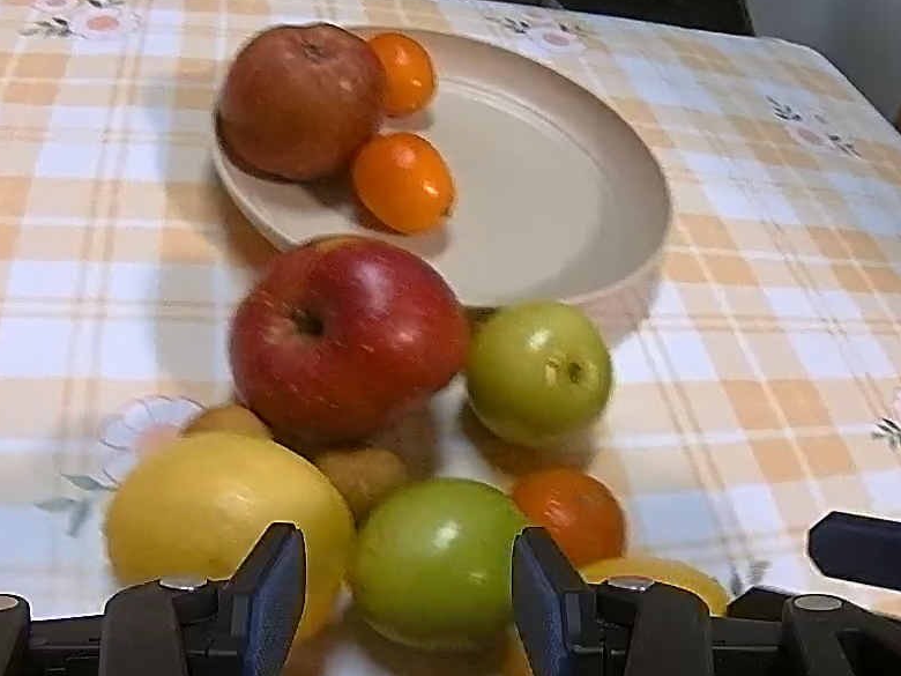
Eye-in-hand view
i need the depth for the beige plate at x=559, y=192
[A] 15.0 inches
[B] 28.1 inches
[A]
Which is further off, the apple at x=348, y=333 or the lemon at x=200, y=499?
[A] the apple
[B] the lemon
[A]
Does the apple at x=348, y=333 measure wider than 1.1 inches across?
[A] No
[B] Yes
[B]
